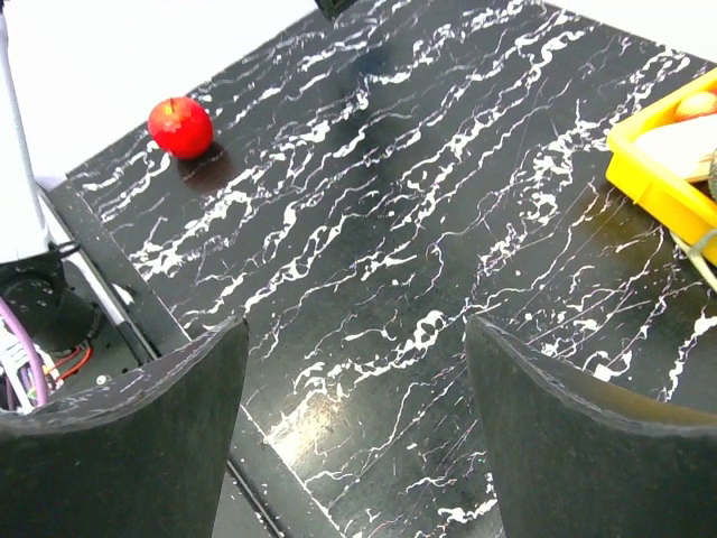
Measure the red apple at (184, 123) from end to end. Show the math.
Real span ≈ 7.6 cm
Edge pixels: (161, 147), (202, 106)
Apparent span = √((202 − 161)² + (147 − 106)²) = 58 px
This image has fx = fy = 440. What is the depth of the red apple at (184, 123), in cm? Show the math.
Depth = focal length × real span ÷ apparent span = 440 × 7.6 ÷ 58 = 57.7 cm
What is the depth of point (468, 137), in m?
0.550
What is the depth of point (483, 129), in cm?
55.4
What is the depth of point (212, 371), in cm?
11.2
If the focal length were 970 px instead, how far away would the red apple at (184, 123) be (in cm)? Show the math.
Depth = focal length × real span ÷ apparent span = 970 × 7.6 ÷ 58 = 127.1 cm
